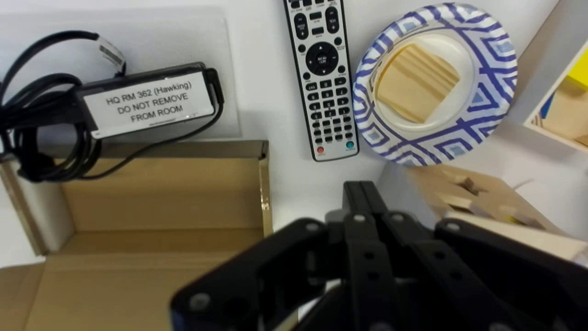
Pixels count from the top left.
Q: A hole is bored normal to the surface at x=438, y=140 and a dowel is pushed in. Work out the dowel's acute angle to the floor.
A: approx. 41 deg
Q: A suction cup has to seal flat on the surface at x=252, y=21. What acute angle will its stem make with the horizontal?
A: approx. 90 deg
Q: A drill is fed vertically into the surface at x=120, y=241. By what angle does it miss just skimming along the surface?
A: approx. 5 deg
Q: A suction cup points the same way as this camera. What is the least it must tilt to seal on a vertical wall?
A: approx. 63 deg
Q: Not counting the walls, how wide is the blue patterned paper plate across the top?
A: approx. 14 centimetres
